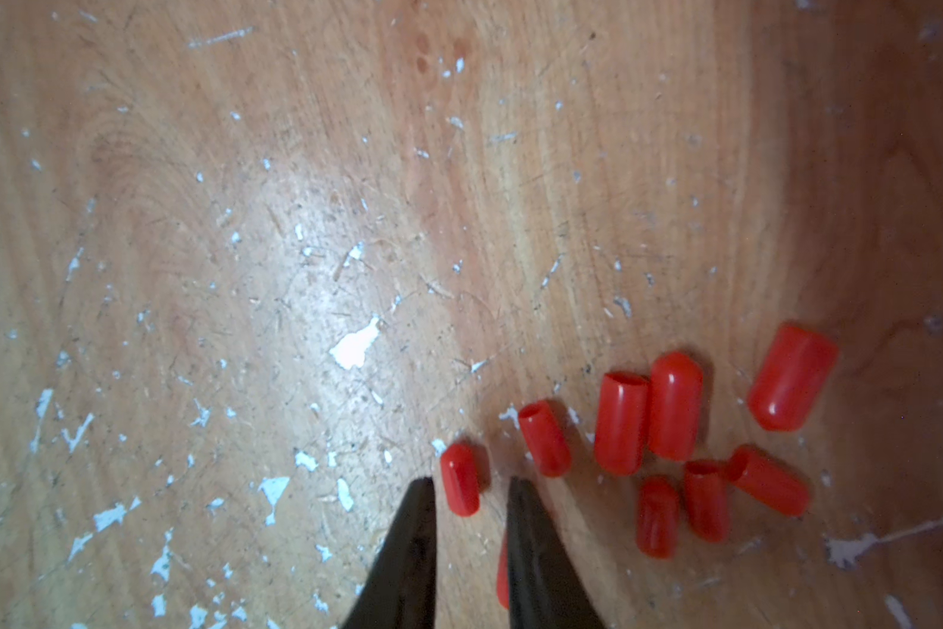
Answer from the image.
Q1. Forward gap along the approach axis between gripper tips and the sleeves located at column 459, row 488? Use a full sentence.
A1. In the pointing direction, the distance still to close between the jaws and the sleeves located at column 459, row 488 is 1.3 centimetres.

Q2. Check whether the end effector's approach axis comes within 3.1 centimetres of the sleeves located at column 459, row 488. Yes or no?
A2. Yes

